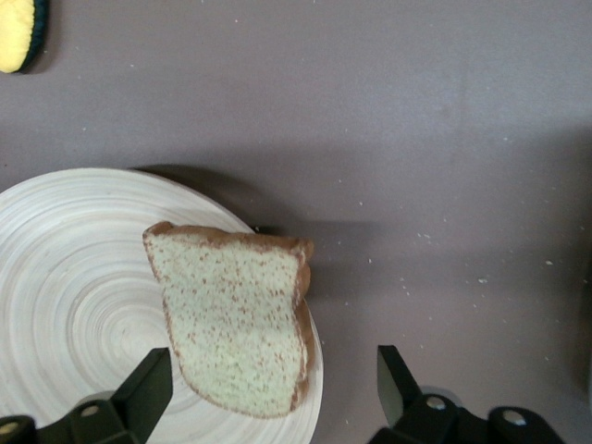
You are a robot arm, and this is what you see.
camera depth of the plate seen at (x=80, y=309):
29 centimetres
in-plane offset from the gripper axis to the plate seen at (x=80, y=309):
17 centimetres to the left; 3 centimetres down
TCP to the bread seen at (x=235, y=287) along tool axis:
6 centimetres
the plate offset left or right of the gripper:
17 centimetres to the left
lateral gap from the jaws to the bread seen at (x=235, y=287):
3 centimetres to the left
